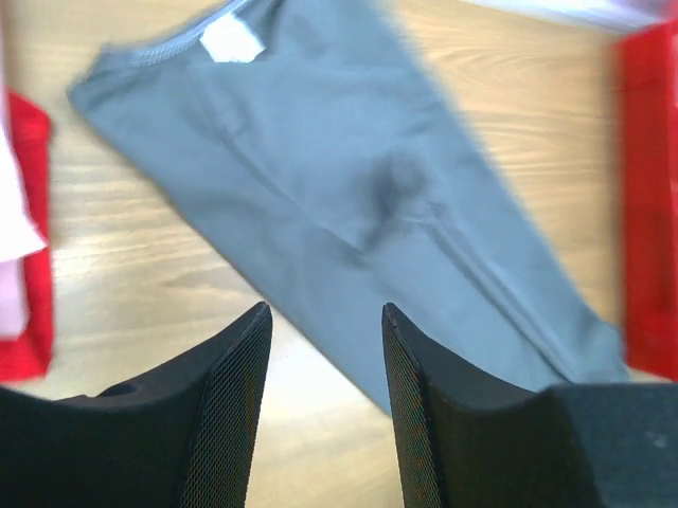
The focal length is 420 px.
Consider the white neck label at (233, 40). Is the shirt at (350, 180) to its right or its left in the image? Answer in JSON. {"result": "right"}
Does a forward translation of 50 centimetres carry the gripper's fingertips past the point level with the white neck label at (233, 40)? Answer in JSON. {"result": true}
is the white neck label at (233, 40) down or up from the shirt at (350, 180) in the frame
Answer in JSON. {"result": "up"}
